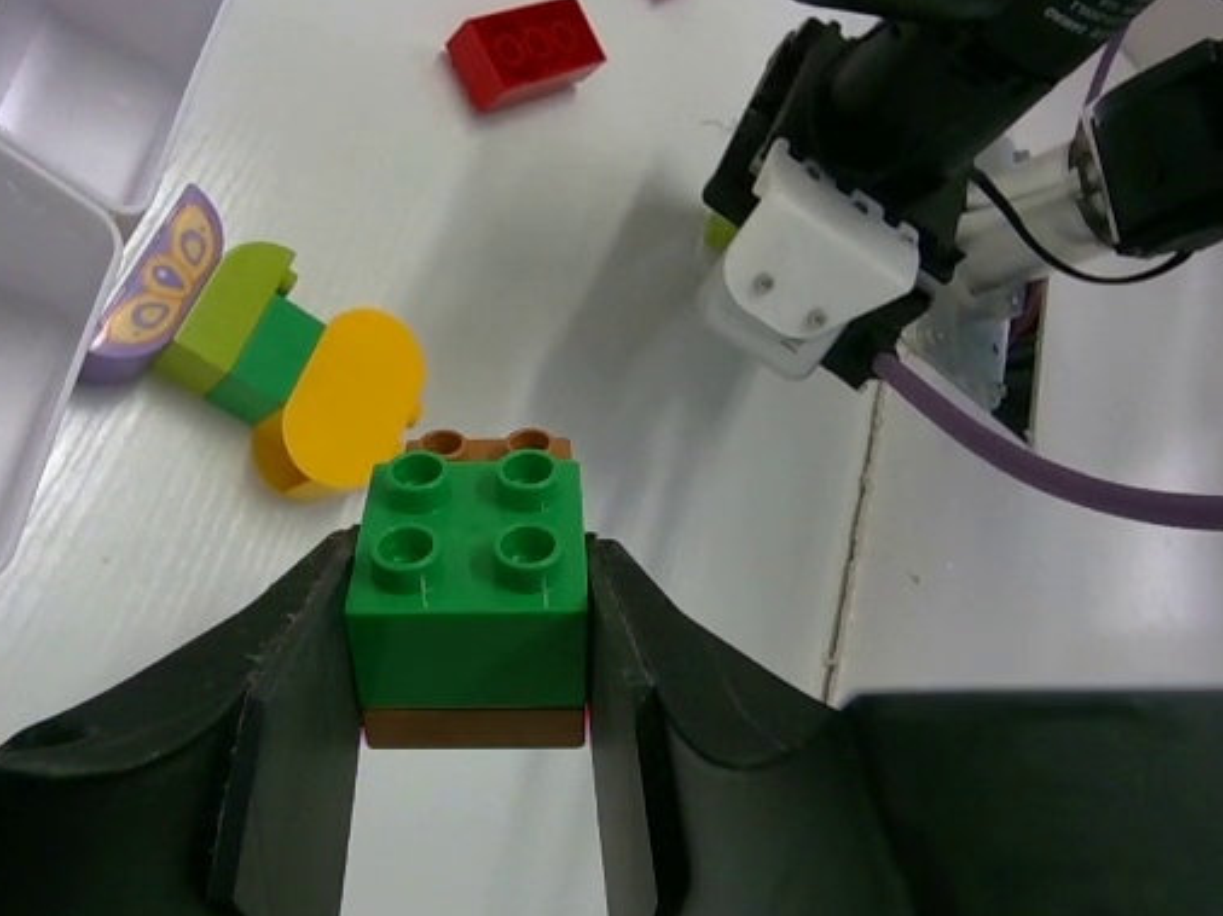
(1) Someone named the side of the small green brick at pixel (x=271, y=366) that the green square brick at pixel (x=470, y=598) is on and got it right. Which side did they name, right or left?
Solution: Right
(2) Shifting my gaze from the small green brick at pixel (x=271, y=366) to the green square brick at pixel (x=470, y=598) in this shot, do my eyes move left or right?
Solution: Right
(3) Suppose a laser rangefinder on the camera measures both. Which reflection returns later, the green square brick at pixel (x=470, y=598) or the small green brick at pixel (x=271, y=366)?
Solution: The small green brick
